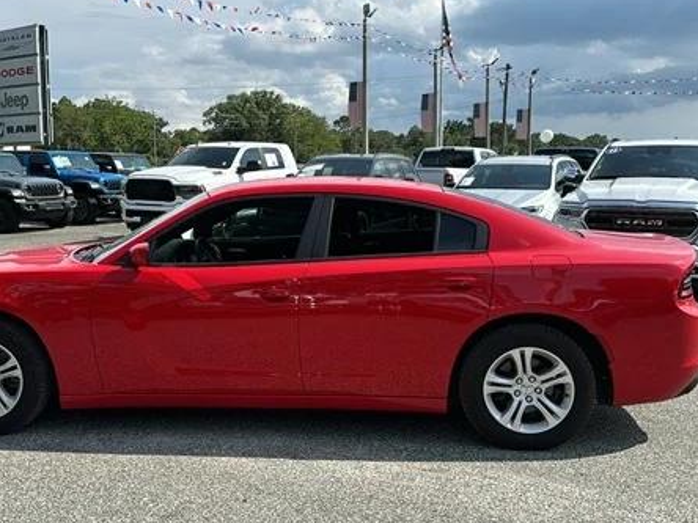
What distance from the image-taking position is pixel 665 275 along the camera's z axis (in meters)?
4.76

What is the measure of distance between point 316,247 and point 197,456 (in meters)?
1.32

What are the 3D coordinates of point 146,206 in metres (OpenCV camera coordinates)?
(-3.67, -1.00, 15.56)

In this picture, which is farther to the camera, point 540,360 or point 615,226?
point 615,226

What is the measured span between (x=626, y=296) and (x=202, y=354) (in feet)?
7.63

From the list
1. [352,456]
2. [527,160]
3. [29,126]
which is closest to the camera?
[352,456]

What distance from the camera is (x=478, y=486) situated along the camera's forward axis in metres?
4.34

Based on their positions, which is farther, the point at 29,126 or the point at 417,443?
the point at 29,126

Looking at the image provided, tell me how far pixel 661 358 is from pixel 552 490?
3.38ft

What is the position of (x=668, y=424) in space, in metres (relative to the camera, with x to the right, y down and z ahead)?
(1.93, 0.99, 5.37)

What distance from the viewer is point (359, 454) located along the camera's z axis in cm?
474

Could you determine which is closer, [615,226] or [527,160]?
[615,226]

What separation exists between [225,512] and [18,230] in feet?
56.8

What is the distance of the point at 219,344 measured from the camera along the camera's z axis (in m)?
4.79

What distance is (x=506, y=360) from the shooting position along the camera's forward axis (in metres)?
4.79

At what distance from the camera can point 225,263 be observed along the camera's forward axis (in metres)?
4.92

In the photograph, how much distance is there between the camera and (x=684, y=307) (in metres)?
4.81

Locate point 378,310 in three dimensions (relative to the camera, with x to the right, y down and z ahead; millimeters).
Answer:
(156, 264, 4715)

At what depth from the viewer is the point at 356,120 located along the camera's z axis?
115ft

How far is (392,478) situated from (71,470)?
1660 mm

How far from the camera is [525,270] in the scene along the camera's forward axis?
471 centimetres

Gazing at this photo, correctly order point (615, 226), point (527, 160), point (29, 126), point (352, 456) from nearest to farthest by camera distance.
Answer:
point (352, 456), point (615, 226), point (527, 160), point (29, 126)

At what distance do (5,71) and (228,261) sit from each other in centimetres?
2783
